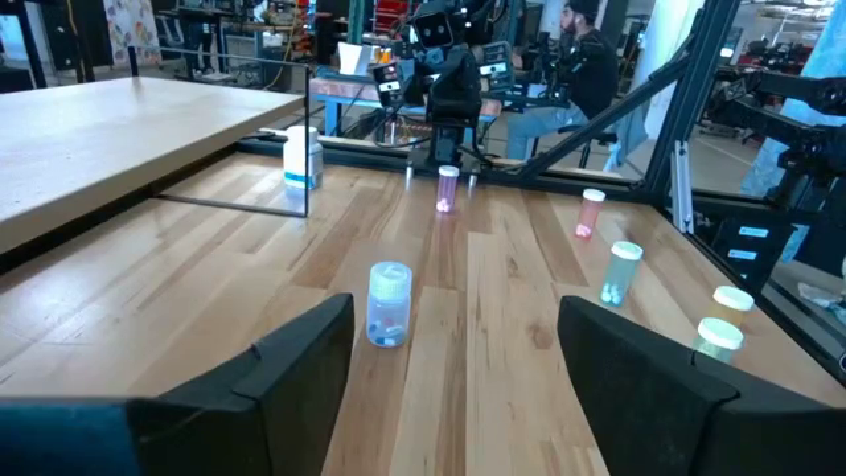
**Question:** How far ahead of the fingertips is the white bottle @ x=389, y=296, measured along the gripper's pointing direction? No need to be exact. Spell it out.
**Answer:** Nineteen centimetres

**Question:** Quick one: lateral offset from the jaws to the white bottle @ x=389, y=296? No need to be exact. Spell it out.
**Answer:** Left: four centimetres

